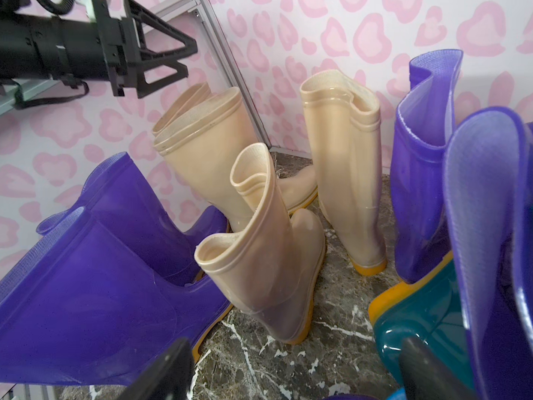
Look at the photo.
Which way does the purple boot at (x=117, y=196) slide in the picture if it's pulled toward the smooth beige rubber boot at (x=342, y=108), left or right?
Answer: right
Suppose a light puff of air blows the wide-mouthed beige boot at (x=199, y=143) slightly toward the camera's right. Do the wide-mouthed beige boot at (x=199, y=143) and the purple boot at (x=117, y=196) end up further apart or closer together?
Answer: further apart
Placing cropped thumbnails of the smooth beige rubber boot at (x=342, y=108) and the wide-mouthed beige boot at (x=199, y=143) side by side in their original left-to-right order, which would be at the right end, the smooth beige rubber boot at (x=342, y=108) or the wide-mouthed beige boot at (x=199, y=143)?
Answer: the smooth beige rubber boot
